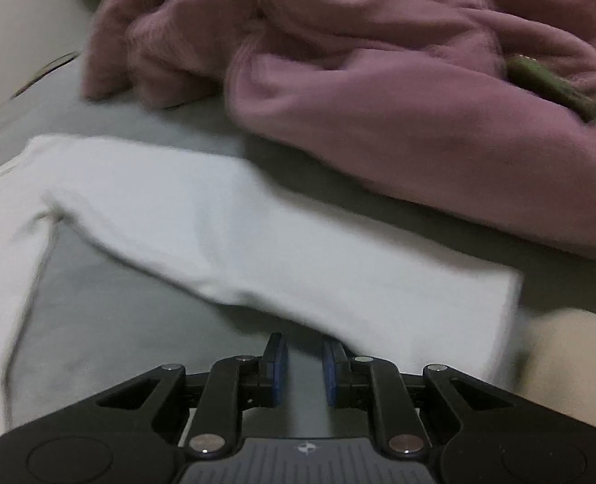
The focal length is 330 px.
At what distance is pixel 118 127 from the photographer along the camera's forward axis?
33.0 cm

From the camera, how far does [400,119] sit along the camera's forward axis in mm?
143

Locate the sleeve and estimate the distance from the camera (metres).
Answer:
(365,266), 0.180 metres

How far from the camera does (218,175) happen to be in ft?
0.766

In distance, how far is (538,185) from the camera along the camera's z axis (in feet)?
0.398

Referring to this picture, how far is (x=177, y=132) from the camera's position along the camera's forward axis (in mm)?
298

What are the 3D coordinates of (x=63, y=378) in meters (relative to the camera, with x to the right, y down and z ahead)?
(-0.139, 0.078, 0.152)

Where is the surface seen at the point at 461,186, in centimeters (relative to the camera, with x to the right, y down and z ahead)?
(7.8, -2.7, 14.7)

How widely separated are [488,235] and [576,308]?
3.00 inches

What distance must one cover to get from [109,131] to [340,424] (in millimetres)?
369

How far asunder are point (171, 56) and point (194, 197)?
16.0 centimetres

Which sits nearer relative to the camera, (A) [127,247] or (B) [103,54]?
(A) [127,247]

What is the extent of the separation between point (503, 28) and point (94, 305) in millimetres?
443

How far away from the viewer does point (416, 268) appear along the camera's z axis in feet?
0.575

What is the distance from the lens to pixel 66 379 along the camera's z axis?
152 mm

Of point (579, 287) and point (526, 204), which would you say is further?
point (579, 287)

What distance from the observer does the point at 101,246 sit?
0.214m

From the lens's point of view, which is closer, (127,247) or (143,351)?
(143,351)
